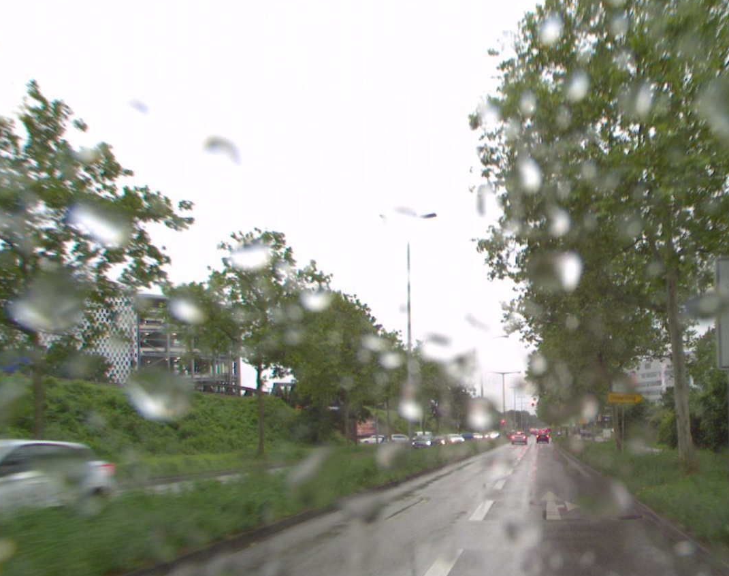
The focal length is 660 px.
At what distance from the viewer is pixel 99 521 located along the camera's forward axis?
7260 millimetres

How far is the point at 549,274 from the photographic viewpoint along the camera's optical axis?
13.9 metres

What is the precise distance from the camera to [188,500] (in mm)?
9178

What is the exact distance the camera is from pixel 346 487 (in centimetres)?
1481

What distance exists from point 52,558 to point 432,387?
70934 mm

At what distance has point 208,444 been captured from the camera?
53503mm

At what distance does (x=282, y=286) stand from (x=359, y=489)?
18.8 metres

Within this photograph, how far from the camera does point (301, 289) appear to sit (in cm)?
3256

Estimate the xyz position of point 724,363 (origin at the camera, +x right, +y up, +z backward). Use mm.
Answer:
(5371, -1004, -8988)

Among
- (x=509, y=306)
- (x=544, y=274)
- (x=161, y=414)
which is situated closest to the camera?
(x=544, y=274)

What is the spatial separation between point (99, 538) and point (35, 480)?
443cm

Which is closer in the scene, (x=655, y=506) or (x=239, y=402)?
(x=655, y=506)

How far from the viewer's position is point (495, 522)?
10.2 metres

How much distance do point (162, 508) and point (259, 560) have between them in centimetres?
174

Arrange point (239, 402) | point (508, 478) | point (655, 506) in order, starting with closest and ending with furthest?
point (655, 506) < point (508, 478) < point (239, 402)

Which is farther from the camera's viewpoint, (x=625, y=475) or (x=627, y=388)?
(x=627, y=388)

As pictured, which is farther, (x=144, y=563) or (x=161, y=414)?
(x=161, y=414)

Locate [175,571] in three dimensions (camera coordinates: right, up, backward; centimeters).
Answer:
(-208, -316, -770)

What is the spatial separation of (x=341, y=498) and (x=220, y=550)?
523 centimetres

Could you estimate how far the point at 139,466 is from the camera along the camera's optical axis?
1346 centimetres

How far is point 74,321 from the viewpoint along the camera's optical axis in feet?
77.5

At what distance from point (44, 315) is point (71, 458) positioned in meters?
10.7

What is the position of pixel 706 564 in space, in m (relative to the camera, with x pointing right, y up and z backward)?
(3.73, -2.94, -6.29)
